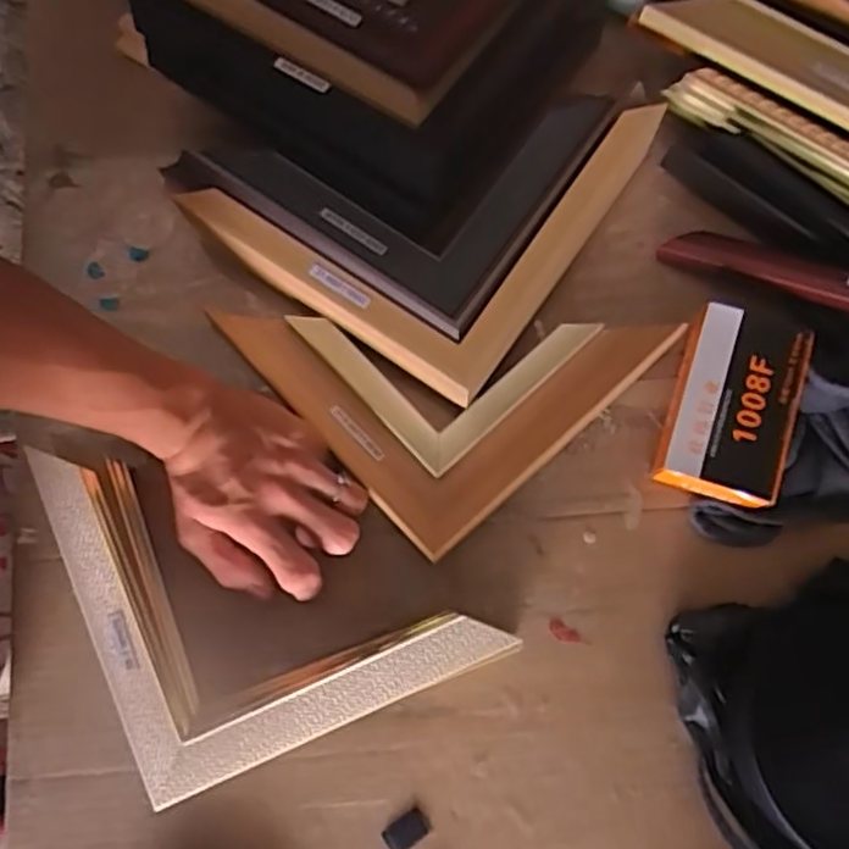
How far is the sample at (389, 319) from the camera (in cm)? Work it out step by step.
Endpoints: (174, 202), (665, 109)
True span ~ 28.7 cm
Span in the image = sqrt((665 - 174)**2 + (202 - 109)**2) = 500 px
Focal length ~ 780 px
Distance from the camera = focal length * true span / span in the image = 780 * 28.7 / 500 = 44.8 cm
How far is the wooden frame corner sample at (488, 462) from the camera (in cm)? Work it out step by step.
Endpoints: (208, 317), (686, 329)
True span ~ 28.4 cm
Span in the image = sqrt((686 - 208)**2 + (329 - 317)**2) = 478 px
Distance from the camera = focal length * true span / span in the image = 780 * 28.4 / 478 = 46.3 cm
